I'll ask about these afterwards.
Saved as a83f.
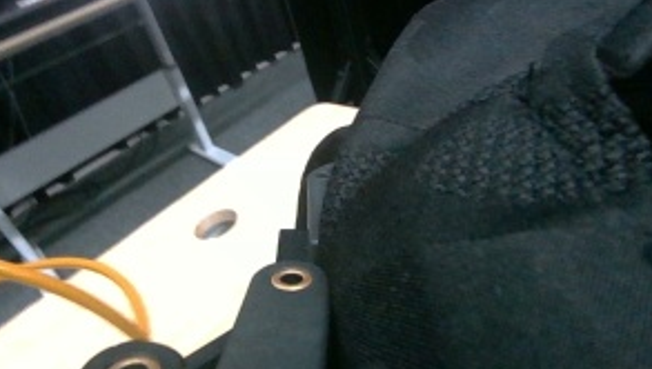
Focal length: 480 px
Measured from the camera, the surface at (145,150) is 7 feet away.
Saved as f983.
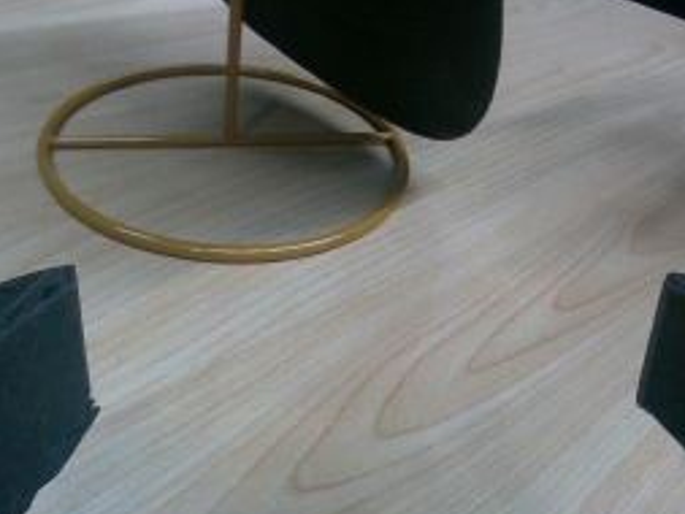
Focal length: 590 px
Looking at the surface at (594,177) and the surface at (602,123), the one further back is the surface at (602,123).
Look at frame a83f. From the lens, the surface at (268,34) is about 8 feet away.
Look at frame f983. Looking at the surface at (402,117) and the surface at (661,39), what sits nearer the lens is the surface at (402,117).
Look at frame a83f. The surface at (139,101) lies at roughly 6 feet from the camera.
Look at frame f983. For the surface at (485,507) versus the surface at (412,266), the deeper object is the surface at (412,266).
